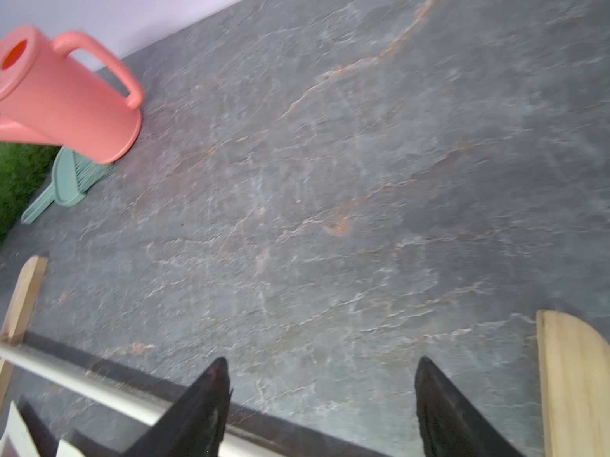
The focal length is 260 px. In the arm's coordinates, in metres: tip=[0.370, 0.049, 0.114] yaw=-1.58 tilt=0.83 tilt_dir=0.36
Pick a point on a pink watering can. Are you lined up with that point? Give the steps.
Pink watering can: pixel (54, 104)
Going straight down, the gripper lands at: (373, 345)
Offset right in the image ≈ -0.317 m
Offset up in the image ≈ 0.220 m
Image right, in the arm's axes = (cos(yaw), sin(yaw)) = (cos(-1.58), sin(-1.58)) = (-0.009, -1.000)
Image up, in the arm's axes = (-sin(yaw), cos(yaw)) = (1.000, -0.009)
Move = offset right * image right + offset up * image up = -0.317 * (-0.009, -1.000) + 0.220 * (1.000, -0.009) = (0.223, 0.315) m
Goal = tip + move = (0.370, 0.049) + (0.223, 0.315) = (0.593, 0.364) m
Length of the move = sqrt(0.223^2 + 0.315^2) = 0.386 m
Lined up (within 0.02 m)? 0.386 >= 0.02, so no
